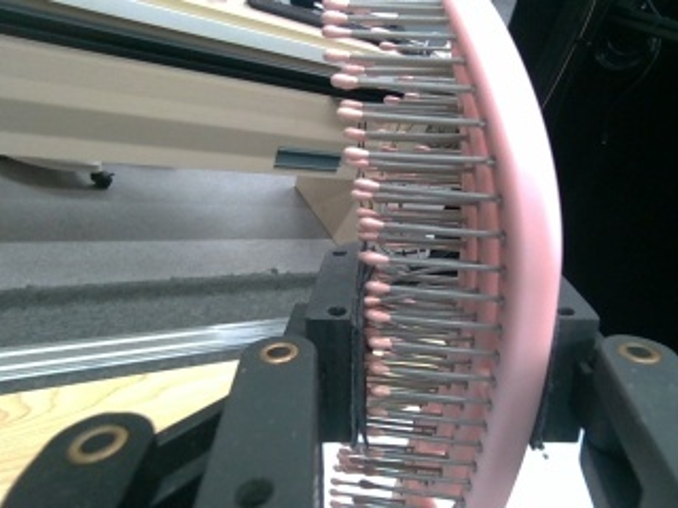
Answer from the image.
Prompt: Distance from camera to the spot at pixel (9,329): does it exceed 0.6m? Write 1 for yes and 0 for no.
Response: 1

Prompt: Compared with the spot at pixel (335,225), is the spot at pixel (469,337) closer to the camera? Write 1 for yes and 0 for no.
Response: 1

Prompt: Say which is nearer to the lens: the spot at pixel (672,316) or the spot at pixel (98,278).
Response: The spot at pixel (672,316).

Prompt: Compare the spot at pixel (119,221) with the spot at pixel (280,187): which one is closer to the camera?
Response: The spot at pixel (119,221).

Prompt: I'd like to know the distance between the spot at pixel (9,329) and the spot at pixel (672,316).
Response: Approx. 1.61m.

